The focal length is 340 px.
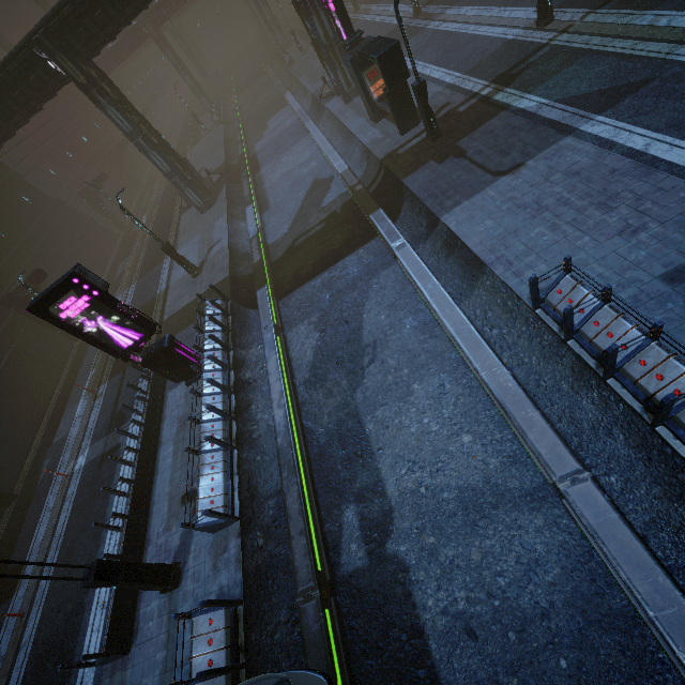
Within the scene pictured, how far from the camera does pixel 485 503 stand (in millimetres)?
8195

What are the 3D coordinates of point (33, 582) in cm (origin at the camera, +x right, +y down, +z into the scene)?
(-1175, 914, 1303)

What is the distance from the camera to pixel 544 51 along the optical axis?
15516 mm

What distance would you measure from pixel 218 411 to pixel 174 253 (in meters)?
12.6

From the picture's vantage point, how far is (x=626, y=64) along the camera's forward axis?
488 inches

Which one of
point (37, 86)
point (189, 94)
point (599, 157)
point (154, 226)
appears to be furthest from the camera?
point (189, 94)

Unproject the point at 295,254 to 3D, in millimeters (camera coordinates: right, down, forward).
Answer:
(-2562, -4858, 18844)

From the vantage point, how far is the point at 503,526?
7.79 meters

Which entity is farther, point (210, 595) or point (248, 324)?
point (248, 324)

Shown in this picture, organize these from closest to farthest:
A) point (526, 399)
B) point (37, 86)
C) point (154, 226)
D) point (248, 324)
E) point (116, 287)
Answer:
point (526, 399)
point (248, 324)
point (37, 86)
point (116, 287)
point (154, 226)

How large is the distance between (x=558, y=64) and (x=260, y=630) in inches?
893

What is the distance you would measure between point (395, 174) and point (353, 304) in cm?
686

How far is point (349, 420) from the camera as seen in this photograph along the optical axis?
11352 millimetres

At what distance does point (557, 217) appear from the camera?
10281 mm

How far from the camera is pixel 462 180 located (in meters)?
13.4

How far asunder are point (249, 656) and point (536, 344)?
34.2 feet

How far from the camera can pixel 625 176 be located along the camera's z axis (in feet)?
32.4

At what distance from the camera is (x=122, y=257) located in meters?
31.8

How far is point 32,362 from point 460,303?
26.5 metres

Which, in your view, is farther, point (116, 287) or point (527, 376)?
point (116, 287)

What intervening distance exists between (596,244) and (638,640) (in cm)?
862

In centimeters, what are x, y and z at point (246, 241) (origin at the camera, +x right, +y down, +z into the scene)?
(-625, -660, 2236)
